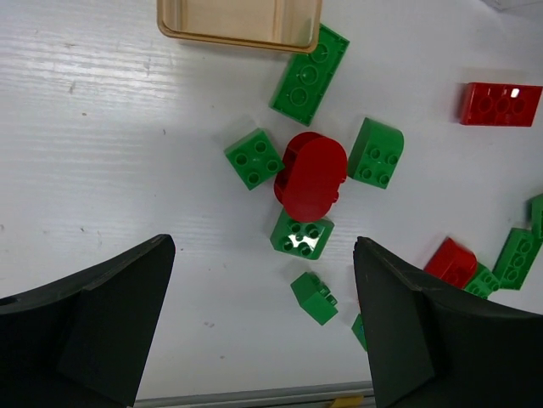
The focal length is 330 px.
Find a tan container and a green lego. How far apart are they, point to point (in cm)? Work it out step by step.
Tan container: at (276, 25), depth ≈ 22.5 cm
Green lego: at (310, 72), depth ≈ 23.2 cm
Offset across the image ≈ 3.8 cm
Depth offset = 23.2 - 22.5 = 0.7 cm
Distance = √(offset across the image² + depth offset²) = √(3.8² + 0.7²) = 3.9 cm
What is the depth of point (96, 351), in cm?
8.9
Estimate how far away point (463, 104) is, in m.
0.26
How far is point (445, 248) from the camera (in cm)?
31.4
